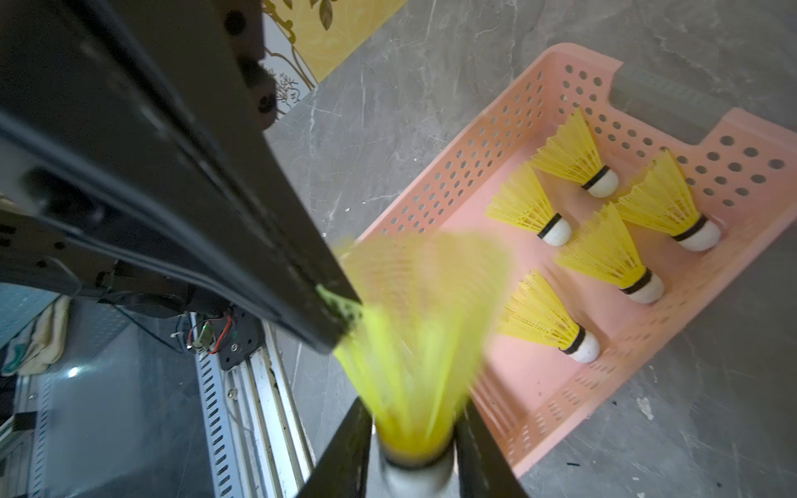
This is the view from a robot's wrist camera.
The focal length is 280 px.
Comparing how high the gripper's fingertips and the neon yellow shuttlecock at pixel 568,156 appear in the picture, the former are lower.
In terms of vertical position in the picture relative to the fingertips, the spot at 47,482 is further down.
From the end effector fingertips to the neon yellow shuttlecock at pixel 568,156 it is 26 centimetres.
